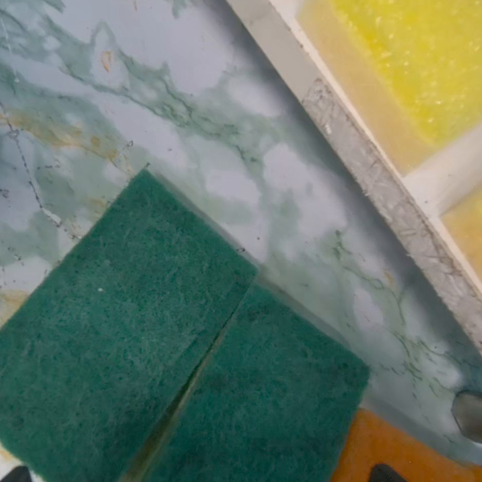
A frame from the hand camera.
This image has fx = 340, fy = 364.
Do you know how wide the dark-green-topped sponge @ column 72, row 384 is in cm?
7.0 cm
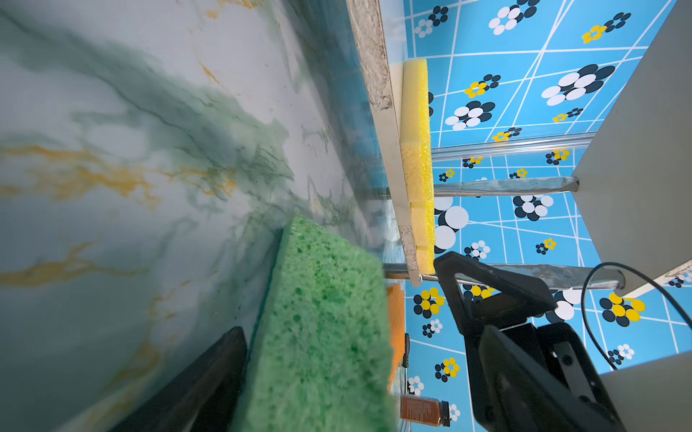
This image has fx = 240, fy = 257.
Do you know how wide the yellow sponge @ column 416, row 158 is in cm?
2.1 cm
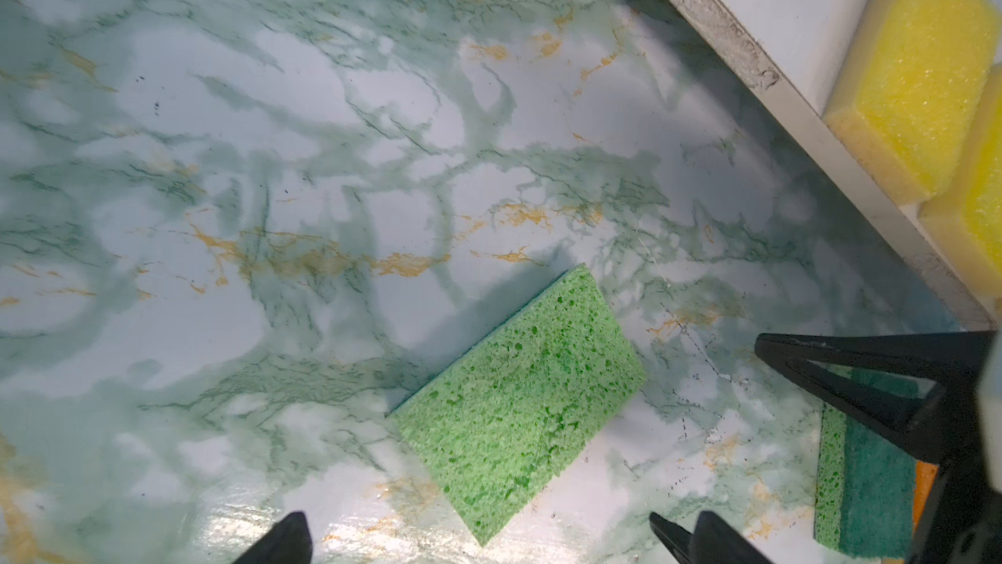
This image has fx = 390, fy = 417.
Do you know how wide the green sponge @ column 503, row 418 is in cm?
7.2 cm
